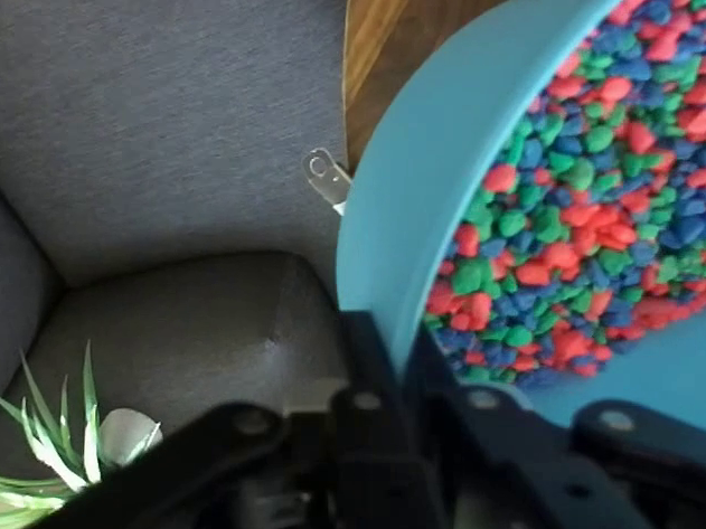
From where the picture was taken, the spot at pixel (63, 223) is about 1.54 m away.
Looking through the camera, the spot at pixel (318, 29) is about 1.24 m away.
Looking through the camera, the spot at pixel (114, 453) is about 1.37 m away.
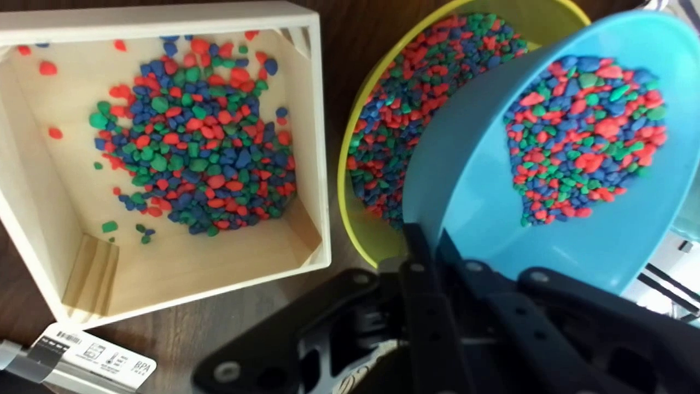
From where the picture was taken, the spot at pixel (172, 265) is about 0.23 m away.
Looking through the camera, the spot at pixel (244, 282) is about 0.22 m away.
Looking through the camera, the spot at pixel (546, 161) is about 0.23 m away.
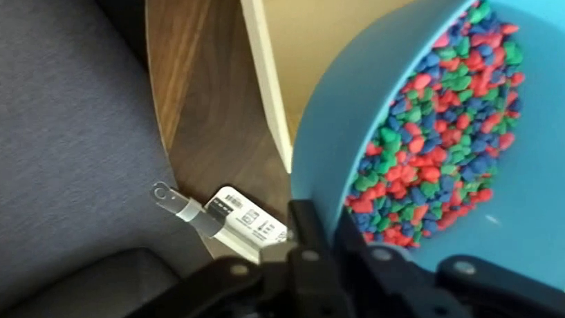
From where the picture was taken, the spot at pixel (548, 67) is about 0.23 m away.
Looking through the camera, the spot at pixel (305, 57) is about 0.32 m away.
Looking through the camera, the spot at pixel (397, 25) is about 0.16 m away.
